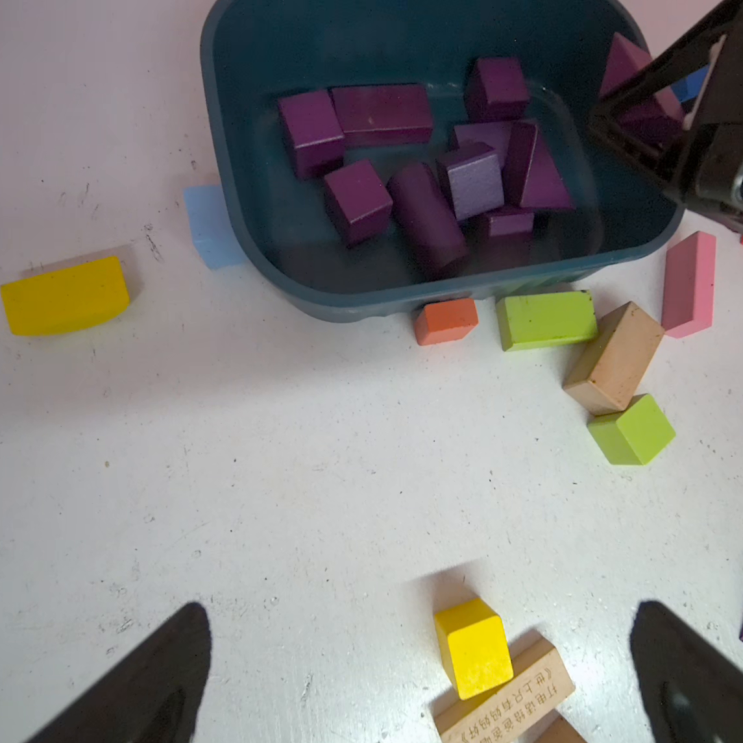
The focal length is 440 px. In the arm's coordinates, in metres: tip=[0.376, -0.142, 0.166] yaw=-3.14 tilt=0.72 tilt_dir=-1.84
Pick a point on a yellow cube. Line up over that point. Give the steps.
Yellow cube: at (476, 660)
Going straight down, the gripper lands at: (358, 543)
Gap right in the image ≈ 0.056 m
Gap up in the image ≈ -0.049 m
Image right, in the arm's axes = (cos(yaw), sin(yaw)) = (cos(-3.14), sin(-3.14)) = (-1.000, -0.002)
Image up, in the arm's axes = (-sin(yaw), cos(yaw)) = (0.002, -1.000)
Move = gap right * image right + gap up * image up = 0.056 * (-1.000, -0.002) + (-0.049) * (0.002, -1.000) = (-0.056, 0.049) m
Target = tip + move = (0.376, -0.142) + (-0.056, 0.049) = (0.320, -0.093) m
Length of the move = sqrt((-0.056)^2 + 0.049^2) = 0.074 m
Lined up before the move (within 0.02 m)? 0.074 >= 0.02, so no
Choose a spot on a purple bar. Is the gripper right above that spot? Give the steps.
Purple bar: at (424, 215)
Going straight down, the gripper lands at: (358, 543)
Gap right in the image ≈ 0.030 m
Gap up in the image ≈ 0.169 m
Image right, in the arm's axes = (cos(yaw), sin(yaw)) = (cos(-3.14), sin(-3.14)) = (-1.000, -0.002)
Image up, in the arm's axes = (-sin(yaw), cos(yaw)) = (0.002, -1.000)
Move = gap right * image right + gap up * image up = 0.030 * (-1.000, -0.002) + 0.169 * (0.002, -1.000) = (-0.030, -0.169) m
Target = tip + move = (0.376, -0.142) + (-0.030, -0.169) = (0.346, -0.311) m
Length of the move = sqrt((-0.030)^2 + (-0.169)^2) = 0.172 m
Lined up (within 0.02 m)? 0.172 >= 0.02, so no
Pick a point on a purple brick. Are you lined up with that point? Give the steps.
Purple brick: at (311, 128)
Going straight down, the gripper lands at: (358, 543)
Gap right in the image ≈ -0.034 m
Gap up in the image ≈ 0.206 m
Image right, in the arm's axes = (cos(yaw), sin(yaw)) = (cos(-3.14), sin(-3.14)) = (-1.000, -0.002)
Image up, in the arm's axes = (-sin(yaw), cos(yaw)) = (0.002, -1.000)
Move = gap right * image right + gap up * image up = -0.034 * (-1.000, -0.002) + 0.206 * (0.002, -1.000) = (0.034, -0.206) m
Target = tip + move = (0.376, -0.142) + (0.034, -0.206) = (0.410, -0.348) m
Length of the move = sqrt(0.034^2 + (-0.206)^2) = 0.209 m
Lined up (within 0.02 m)? 0.209 >= 0.02, so no
